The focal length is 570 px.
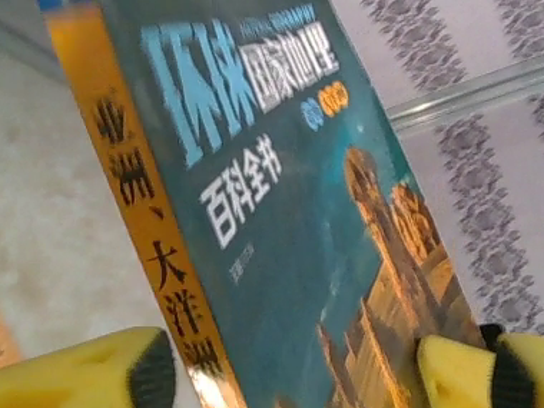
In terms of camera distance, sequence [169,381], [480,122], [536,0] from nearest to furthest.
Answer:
[169,381], [536,0], [480,122]

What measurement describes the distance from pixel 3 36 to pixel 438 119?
1.818ft

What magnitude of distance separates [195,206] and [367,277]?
8.6cm

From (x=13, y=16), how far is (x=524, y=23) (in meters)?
0.570

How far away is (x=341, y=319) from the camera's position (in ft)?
0.524

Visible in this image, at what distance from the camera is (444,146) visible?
78.5 centimetres

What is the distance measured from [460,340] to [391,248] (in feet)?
0.221

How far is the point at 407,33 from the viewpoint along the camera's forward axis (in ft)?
2.130

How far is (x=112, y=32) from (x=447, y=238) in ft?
2.315

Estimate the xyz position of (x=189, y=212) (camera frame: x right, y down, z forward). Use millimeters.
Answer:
(-16, 1, 111)

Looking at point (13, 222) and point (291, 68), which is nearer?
point (291, 68)

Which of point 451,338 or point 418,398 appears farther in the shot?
point 451,338

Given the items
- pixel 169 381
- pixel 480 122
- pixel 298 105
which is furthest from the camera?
pixel 480 122

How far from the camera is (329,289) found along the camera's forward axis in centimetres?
15.8

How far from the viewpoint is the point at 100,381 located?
3.02 inches

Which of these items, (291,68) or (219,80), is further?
(291,68)

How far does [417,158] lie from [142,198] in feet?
2.417

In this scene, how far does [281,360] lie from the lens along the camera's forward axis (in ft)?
0.421

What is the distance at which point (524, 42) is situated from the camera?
0.683 meters

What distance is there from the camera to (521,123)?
0.734 metres

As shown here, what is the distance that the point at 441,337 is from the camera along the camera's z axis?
0.744 ft

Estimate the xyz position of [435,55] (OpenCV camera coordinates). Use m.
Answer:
(0.211, -0.191, 0.695)

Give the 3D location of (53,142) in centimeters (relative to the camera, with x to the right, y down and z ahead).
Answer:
(-21.4, -6.2, 57.4)
